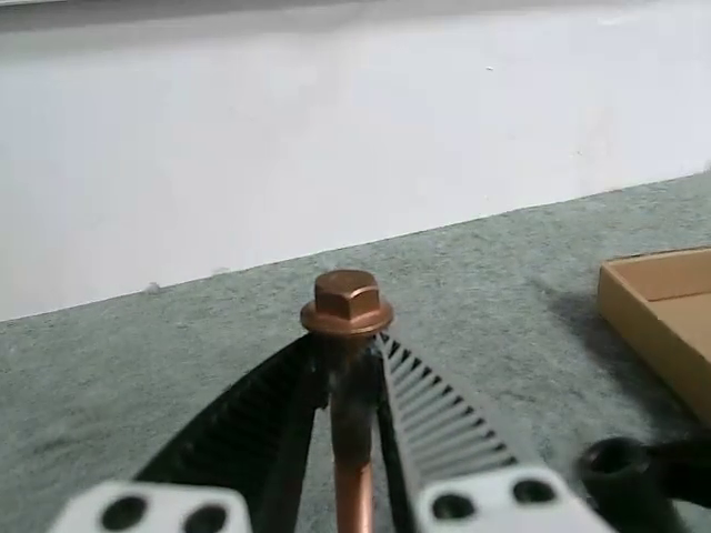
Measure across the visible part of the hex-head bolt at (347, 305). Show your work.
Real size ≈ 1.5 cm
Endpoints: (347, 270), (347, 337)
Size in the image = 337 − 270 = 67 px
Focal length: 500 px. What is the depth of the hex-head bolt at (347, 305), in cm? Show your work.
Depth = focal length × real size / size in the image = 500 × 1.5 / 67 = 11.2 cm
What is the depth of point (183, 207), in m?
0.437
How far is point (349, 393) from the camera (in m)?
0.121
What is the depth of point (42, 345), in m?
0.388
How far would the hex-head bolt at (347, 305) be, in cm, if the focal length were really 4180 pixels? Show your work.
Depth = focal length × real size / size in the image = 4180 × 1.5 / 67 = 93.6 cm
